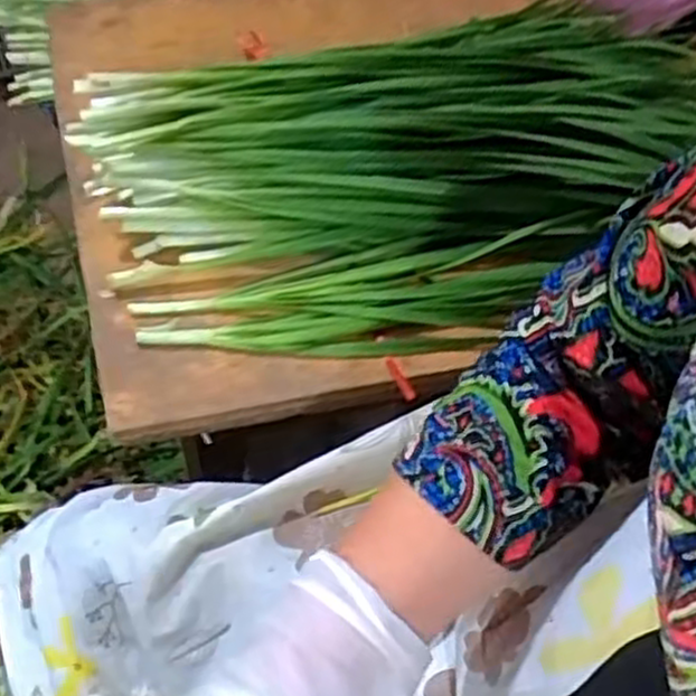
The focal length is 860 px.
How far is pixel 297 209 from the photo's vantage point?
548 millimetres

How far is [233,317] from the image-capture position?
0.541 meters

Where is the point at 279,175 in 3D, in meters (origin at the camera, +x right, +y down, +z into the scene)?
(-0.042, -0.105, 0.539)

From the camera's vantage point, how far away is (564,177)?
572 millimetres

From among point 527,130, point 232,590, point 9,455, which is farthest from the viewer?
point 9,455

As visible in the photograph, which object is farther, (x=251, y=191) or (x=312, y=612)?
(x=251, y=191)

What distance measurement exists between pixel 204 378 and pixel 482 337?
17.6 cm

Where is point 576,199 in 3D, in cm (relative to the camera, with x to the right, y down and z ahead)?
(15.0, -9.6, 57.6)

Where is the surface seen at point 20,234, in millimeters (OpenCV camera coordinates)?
(-412, -141, 1101)

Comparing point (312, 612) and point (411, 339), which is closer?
point (312, 612)

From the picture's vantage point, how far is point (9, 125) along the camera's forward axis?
118.0 cm

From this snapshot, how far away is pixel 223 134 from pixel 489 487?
0.298 meters

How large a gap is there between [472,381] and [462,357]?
0.632 feet

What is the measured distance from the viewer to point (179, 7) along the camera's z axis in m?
0.667

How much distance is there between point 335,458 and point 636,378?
0.207 metres

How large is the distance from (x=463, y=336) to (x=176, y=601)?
0.239 meters

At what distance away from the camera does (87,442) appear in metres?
0.865

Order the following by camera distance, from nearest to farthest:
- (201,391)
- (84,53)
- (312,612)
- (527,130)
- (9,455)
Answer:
1. (312,612)
2. (201,391)
3. (527,130)
4. (84,53)
5. (9,455)

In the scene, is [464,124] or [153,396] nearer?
[153,396]

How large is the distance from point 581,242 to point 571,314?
252mm

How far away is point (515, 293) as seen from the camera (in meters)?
0.559

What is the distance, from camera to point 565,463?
1.089ft

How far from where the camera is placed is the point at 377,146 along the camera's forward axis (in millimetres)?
545
